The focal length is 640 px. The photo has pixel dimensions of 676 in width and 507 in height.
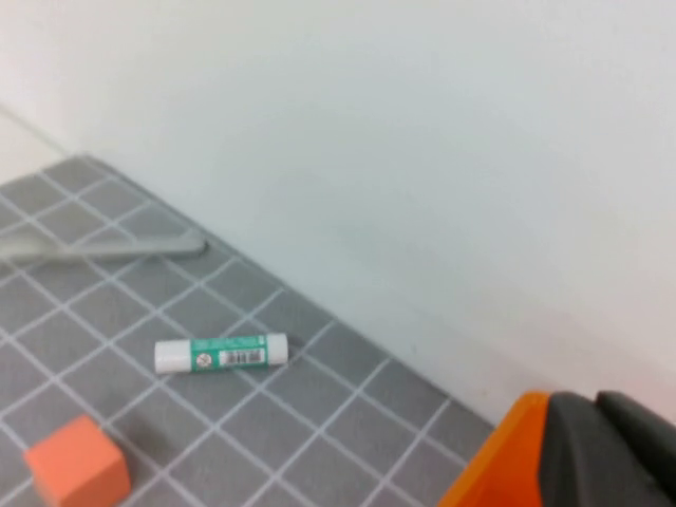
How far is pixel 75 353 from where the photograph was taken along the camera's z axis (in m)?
0.404

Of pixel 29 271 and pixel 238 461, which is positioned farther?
pixel 29 271

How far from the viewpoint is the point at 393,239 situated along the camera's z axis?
379 mm

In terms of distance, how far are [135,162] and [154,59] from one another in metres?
0.104

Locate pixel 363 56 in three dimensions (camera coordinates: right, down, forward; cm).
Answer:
(1.4, -10.7, 32.6)

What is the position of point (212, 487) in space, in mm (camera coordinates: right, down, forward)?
(-67, 119, 349)

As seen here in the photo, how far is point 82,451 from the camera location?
33.7 centimetres

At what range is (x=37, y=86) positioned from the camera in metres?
0.543

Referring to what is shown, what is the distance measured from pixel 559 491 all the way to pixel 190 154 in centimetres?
39.9

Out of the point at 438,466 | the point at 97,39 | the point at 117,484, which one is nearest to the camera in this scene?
the point at 117,484

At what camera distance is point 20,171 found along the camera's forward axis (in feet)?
1.763

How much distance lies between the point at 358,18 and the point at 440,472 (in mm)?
252

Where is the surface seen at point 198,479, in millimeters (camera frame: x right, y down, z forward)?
(-76, 115, 352)

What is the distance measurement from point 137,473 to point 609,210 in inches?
10.82

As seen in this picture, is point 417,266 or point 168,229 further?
point 168,229

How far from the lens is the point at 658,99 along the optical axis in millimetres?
252

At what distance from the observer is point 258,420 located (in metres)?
0.383

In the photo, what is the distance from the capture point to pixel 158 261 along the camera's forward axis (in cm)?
47.4

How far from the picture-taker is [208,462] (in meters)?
0.360

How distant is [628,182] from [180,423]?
270 mm

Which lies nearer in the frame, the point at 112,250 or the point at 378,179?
the point at 378,179

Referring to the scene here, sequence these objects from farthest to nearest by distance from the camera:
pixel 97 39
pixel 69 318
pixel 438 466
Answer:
pixel 97 39 → pixel 69 318 → pixel 438 466

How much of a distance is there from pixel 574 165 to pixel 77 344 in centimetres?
31.1
